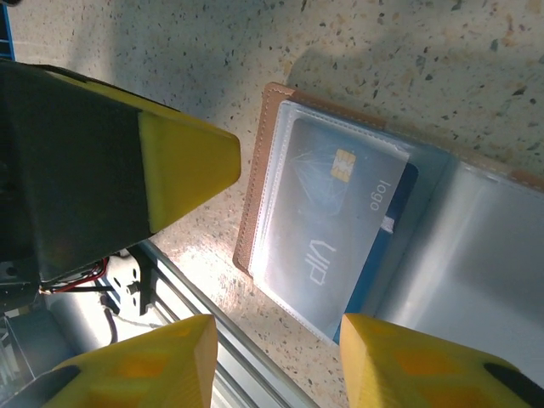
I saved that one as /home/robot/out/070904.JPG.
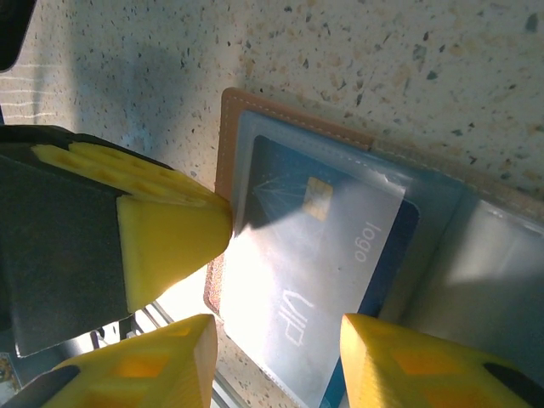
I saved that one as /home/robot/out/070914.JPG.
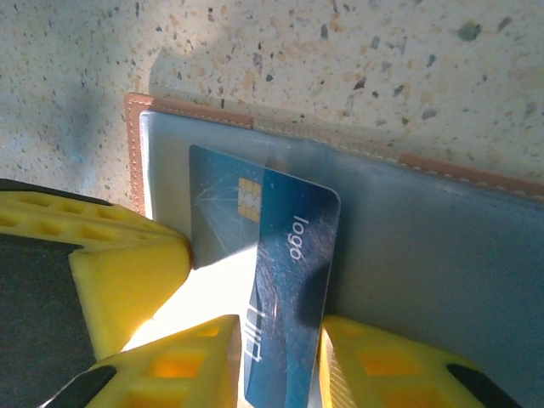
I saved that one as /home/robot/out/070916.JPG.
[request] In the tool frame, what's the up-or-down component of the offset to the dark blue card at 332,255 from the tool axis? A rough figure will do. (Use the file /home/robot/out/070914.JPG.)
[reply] Up 2 centimetres
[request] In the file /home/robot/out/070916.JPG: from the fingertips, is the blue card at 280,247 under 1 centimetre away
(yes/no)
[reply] No
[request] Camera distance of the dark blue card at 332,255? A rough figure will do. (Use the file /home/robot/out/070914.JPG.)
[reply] 9 centimetres
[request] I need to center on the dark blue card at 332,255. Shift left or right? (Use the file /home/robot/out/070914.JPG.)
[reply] Right
